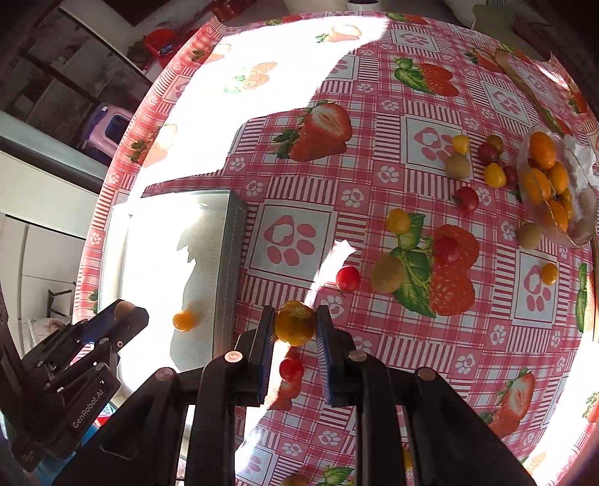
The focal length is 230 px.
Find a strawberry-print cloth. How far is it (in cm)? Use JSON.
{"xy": [374, 112], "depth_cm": 19.8}
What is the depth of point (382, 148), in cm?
19.0
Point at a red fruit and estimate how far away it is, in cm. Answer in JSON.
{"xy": [291, 368], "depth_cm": 16.6}
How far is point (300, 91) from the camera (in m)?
0.231
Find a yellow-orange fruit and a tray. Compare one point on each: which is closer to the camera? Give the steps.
Yellow-orange fruit: at (295, 322), depth ≈ 11.0 cm
Tray: at (234, 224), depth ≈ 19.0 cm
Depths: 11.0 < 19.0
Closer to the camera: yellow-orange fruit
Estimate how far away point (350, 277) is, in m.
0.166
